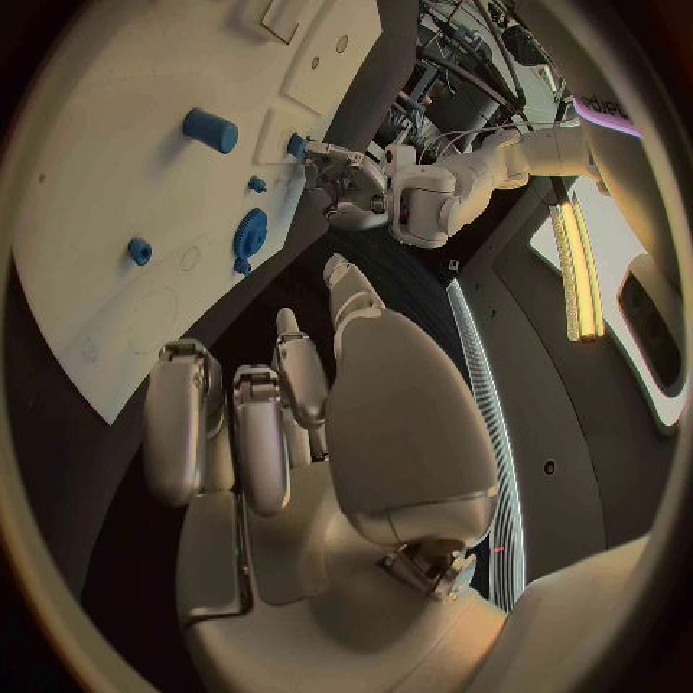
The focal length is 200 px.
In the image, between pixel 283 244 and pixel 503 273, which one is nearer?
pixel 283 244

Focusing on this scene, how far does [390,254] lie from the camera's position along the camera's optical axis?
6.978 feet

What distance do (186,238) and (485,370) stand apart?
2004 millimetres

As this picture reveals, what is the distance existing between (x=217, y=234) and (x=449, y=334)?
2.211m

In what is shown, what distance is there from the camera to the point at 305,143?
0.185 metres

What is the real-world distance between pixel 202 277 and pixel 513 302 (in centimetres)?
228.4

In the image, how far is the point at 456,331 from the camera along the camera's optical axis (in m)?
2.099

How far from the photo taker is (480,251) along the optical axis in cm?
228.9

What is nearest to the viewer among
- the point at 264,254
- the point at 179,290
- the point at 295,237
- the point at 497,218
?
the point at 179,290

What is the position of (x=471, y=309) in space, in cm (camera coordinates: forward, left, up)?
(203.0, -157.0, 36.1)

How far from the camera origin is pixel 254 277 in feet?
1.186

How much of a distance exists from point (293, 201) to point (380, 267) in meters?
1.615

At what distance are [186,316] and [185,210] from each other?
0.117 meters

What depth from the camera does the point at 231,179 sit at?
14.8 cm

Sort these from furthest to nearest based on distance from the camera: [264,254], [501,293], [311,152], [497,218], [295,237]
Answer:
[497,218] > [501,293] > [295,237] > [264,254] > [311,152]

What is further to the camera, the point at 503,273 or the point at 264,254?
the point at 503,273

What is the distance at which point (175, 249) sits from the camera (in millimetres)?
126

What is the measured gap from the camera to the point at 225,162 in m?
0.127

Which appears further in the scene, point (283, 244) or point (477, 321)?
point (477, 321)

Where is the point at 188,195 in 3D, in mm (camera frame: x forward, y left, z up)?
(109, 122, 97)

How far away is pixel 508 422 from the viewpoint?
1.078 metres

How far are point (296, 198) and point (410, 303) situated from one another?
166.0 cm

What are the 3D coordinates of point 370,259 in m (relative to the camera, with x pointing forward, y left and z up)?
(1.770, -0.276, 0.669)
